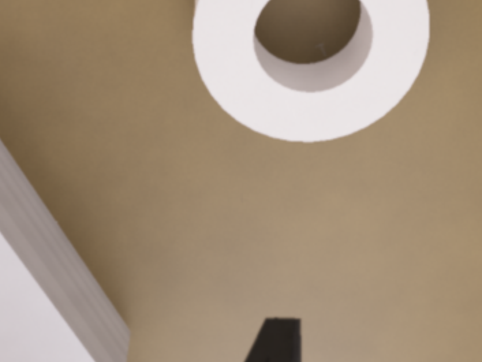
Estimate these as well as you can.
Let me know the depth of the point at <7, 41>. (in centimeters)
20.4 centimeters.
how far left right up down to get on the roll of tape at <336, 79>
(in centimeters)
Left 1.1 centimeters; up 0.2 centimeters.
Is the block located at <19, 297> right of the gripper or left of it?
Left.
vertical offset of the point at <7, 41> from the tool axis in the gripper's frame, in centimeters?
Up 1.3 centimeters.
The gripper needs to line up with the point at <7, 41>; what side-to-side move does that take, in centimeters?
Left 10.2 centimeters.
